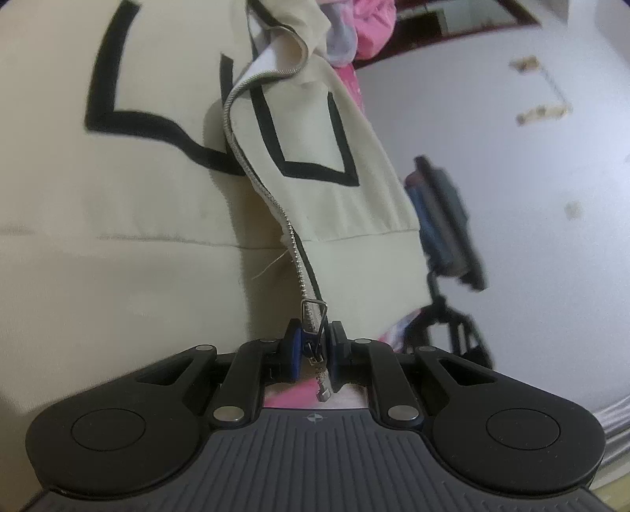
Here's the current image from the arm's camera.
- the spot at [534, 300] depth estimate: 42.6 in
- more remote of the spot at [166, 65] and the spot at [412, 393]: the spot at [166, 65]
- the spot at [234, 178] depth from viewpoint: 6.0 in
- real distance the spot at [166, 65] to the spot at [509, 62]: 80.4 in
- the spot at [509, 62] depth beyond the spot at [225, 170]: 42.5 in
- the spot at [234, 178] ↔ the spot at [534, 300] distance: 56.1 in
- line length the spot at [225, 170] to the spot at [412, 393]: 5.4 in
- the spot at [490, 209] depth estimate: 48.8 in
